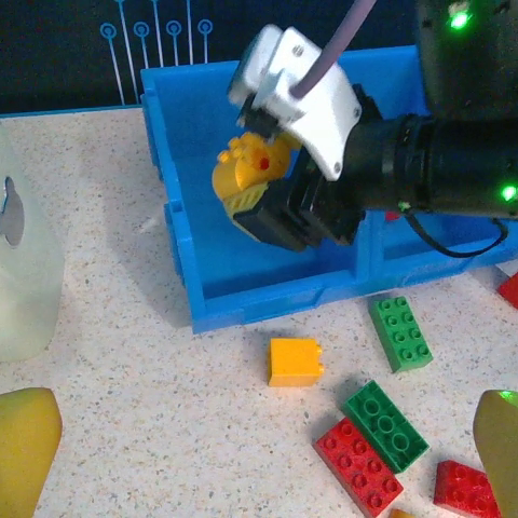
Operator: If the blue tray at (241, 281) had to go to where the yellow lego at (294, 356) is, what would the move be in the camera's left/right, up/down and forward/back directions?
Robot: right 46 millimetres; down 58 millimetres; back 66 millimetres
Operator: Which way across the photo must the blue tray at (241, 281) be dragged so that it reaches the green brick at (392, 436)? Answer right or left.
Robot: right
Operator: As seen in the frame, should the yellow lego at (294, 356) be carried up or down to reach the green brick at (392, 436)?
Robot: down
